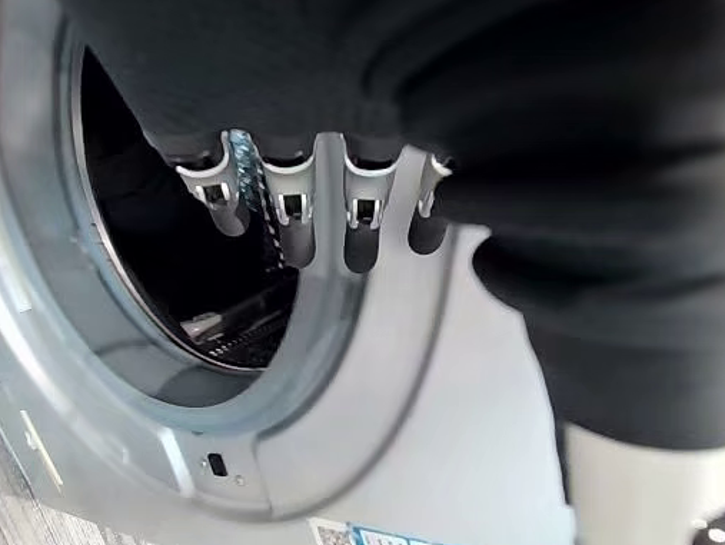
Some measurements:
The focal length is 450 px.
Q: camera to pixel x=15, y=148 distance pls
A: Roughly 31.4 centimeters
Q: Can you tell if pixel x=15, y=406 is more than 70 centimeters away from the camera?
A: No
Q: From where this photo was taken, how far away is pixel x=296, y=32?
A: Roughly 6.3 centimeters
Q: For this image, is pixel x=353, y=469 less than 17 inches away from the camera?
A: Yes
